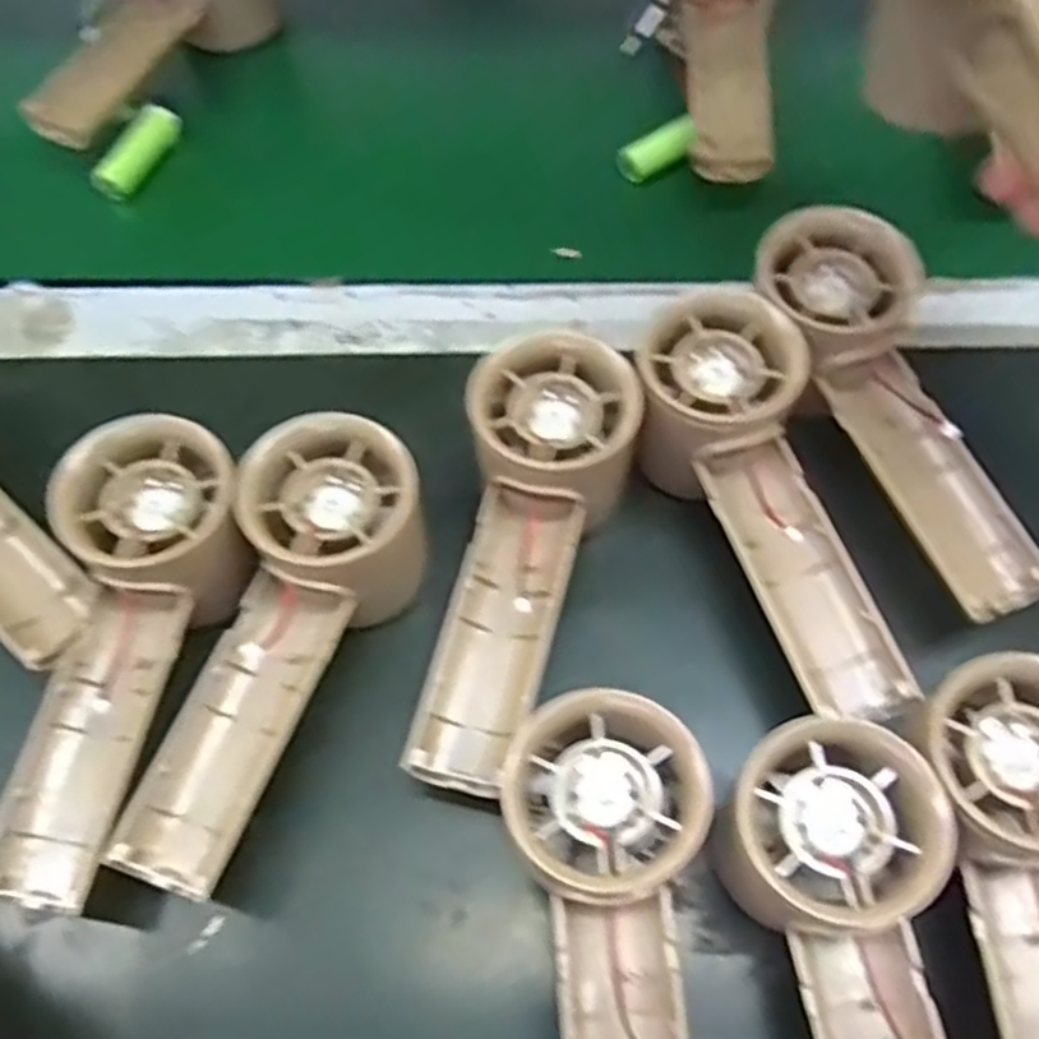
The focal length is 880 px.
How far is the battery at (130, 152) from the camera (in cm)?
41.4
